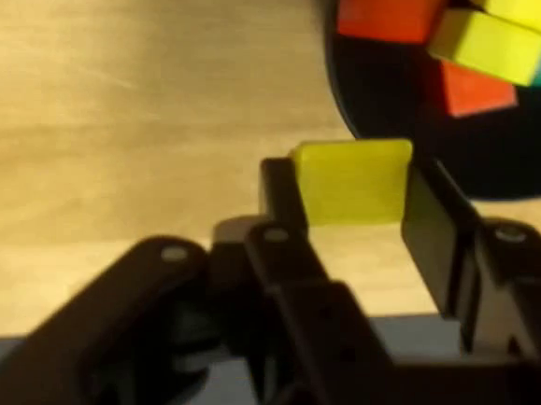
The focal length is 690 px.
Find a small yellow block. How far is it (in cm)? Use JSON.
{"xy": [353, 172], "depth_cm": 16.0}
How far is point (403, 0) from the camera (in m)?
0.250
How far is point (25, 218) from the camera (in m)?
0.354
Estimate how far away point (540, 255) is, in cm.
12.0
